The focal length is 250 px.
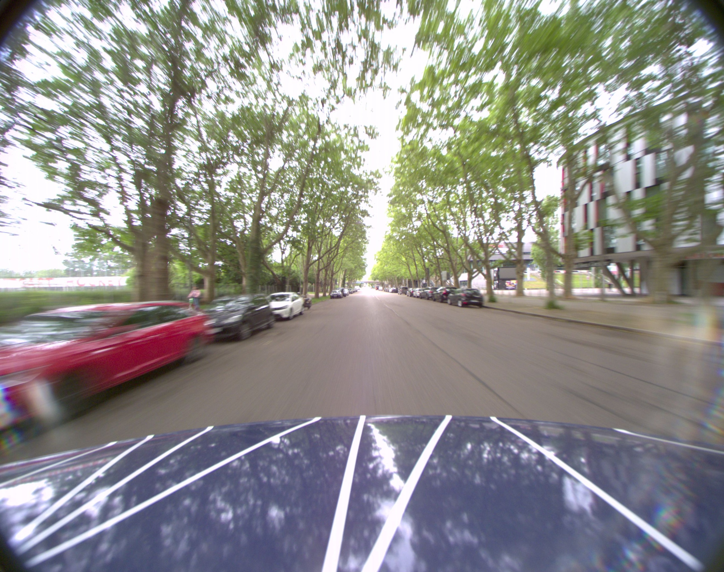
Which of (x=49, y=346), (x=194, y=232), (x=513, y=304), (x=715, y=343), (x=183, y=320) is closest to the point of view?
(x=49, y=346)

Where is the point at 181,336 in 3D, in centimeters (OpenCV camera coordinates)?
(-387, 101, 541)

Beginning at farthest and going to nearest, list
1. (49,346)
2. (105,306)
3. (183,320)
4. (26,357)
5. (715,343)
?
(105,306) > (715,343) > (183,320) > (49,346) > (26,357)

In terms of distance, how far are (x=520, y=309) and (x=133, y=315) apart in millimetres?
20186

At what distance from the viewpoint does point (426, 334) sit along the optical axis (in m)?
9.30

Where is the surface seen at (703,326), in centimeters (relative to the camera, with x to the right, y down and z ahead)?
(1106, 123, 827)

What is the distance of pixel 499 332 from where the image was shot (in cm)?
977

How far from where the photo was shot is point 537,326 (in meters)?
11.4

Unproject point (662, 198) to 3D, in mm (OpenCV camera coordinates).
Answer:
(20919, -6322, 17803)

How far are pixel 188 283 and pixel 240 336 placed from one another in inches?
638

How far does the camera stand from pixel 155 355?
463 cm

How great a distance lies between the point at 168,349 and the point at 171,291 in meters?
5.16

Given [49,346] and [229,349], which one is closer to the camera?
[49,346]

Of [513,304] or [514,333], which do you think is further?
[513,304]

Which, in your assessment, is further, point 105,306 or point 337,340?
point 105,306

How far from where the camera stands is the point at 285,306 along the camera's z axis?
511 inches

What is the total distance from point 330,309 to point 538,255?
5646 centimetres

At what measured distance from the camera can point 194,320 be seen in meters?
6.19

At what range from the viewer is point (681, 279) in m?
29.4

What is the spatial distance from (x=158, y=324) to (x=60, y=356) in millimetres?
1719

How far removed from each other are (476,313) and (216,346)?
49.7ft

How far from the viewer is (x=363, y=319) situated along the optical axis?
1398 centimetres

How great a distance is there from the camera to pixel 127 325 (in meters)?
4.34
